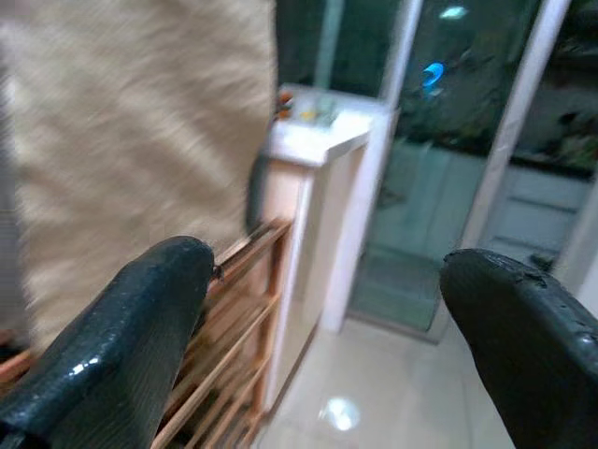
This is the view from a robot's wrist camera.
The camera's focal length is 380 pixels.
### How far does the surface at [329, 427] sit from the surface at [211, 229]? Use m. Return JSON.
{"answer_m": 0.778}

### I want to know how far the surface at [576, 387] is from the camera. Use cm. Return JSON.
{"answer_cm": 6.0}

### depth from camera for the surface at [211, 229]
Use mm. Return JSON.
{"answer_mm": 478}

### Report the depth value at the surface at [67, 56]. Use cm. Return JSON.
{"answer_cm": 24.5}

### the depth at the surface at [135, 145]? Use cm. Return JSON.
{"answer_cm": 31.5}

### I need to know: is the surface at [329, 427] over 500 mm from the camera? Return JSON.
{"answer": true}

